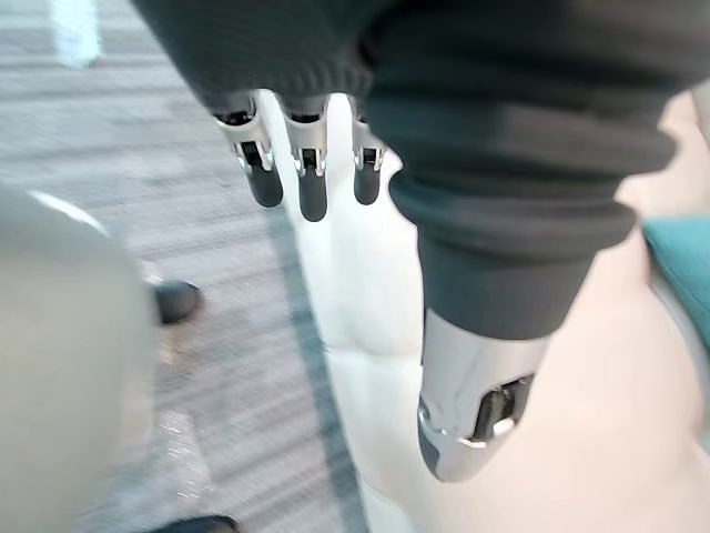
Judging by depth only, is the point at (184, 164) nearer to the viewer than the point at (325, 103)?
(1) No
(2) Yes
(1)
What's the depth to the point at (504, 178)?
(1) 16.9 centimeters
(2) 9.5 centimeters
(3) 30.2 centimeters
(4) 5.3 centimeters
(4)
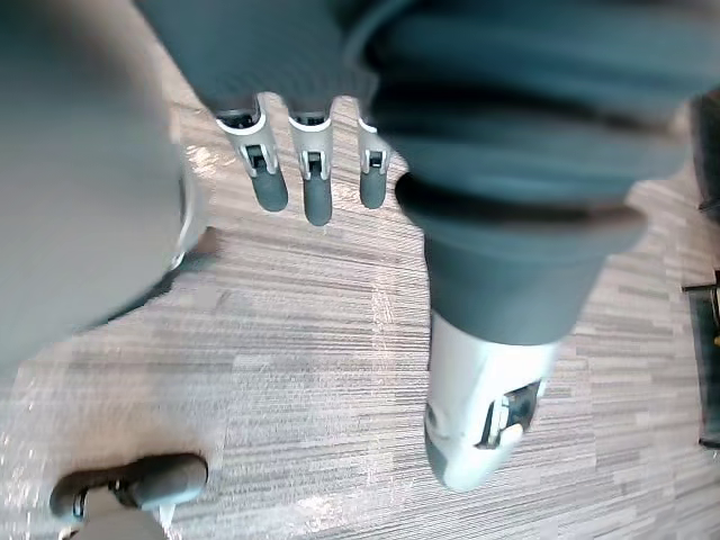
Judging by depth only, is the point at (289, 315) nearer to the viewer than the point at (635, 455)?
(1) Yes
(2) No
(1)
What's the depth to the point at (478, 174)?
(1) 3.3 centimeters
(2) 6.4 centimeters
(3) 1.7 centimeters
(2)
